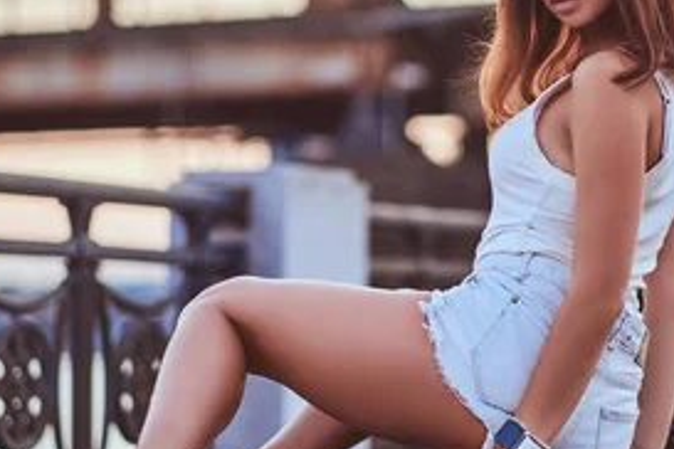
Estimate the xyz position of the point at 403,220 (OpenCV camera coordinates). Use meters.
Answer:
(0.28, -0.02, 10.52)

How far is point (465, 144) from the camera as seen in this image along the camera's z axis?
49455 mm

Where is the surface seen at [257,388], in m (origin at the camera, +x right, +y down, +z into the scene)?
(-0.28, 0.59, 8.99)

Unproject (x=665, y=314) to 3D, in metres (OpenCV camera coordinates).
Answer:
(0.58, 0.16, 4.33)

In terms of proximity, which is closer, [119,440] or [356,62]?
[119,440]

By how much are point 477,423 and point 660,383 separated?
45cm

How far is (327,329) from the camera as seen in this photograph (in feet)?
13.2

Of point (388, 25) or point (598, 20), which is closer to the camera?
point (598, 20)

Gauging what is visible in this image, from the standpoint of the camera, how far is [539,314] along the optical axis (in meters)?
3.99

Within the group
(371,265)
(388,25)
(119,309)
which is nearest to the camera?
(119,309)

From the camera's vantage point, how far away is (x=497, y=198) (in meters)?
4.16

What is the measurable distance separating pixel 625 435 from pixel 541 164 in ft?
1.55

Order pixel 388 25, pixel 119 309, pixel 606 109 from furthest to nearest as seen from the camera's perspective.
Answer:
pixel 388 25 > pixel 119 309 > pixel 606 109

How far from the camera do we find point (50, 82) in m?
51.7

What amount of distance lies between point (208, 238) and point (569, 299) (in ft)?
15.7

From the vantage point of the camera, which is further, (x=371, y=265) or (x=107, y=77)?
(x=107, y=77)

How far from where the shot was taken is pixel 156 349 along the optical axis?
818cm

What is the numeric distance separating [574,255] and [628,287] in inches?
4.4

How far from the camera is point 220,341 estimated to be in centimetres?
392

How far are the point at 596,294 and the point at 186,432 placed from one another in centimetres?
67

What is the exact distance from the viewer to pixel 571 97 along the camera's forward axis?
13.1 ft

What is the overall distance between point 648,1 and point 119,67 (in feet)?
154

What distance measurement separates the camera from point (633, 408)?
409 centimetres
